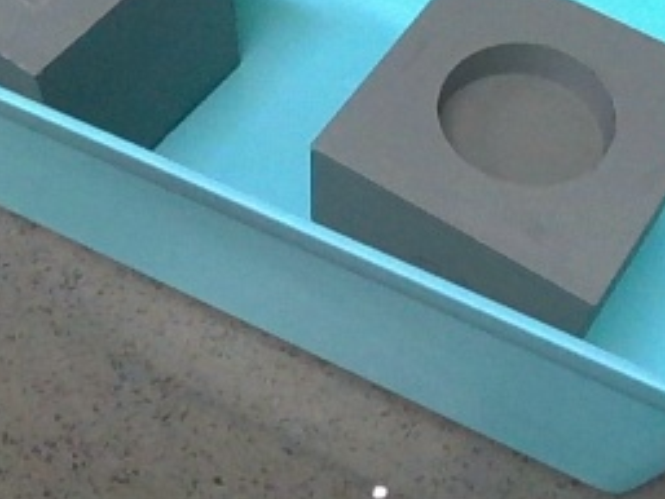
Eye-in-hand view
The distance from the camera to the spot at (29, 339) is 35.1 centimeters.
The distance from the camera to the spot at (407, 177) is 28.9 centimeters.
The distance from the camera to the spot at (260, 461) is 33.2 centimeters.
The distance from the camera to the spot at (355, 117) is 29.9 centimeters.
The distance from the camera to the spot at (37, 166) is 31.4 centimeters.
The distance from the camera to the spot at (187, 208) is 28.5 centimeters.
The camera sees the spot at (518, 433) at a depth of 31.6 centimeters.
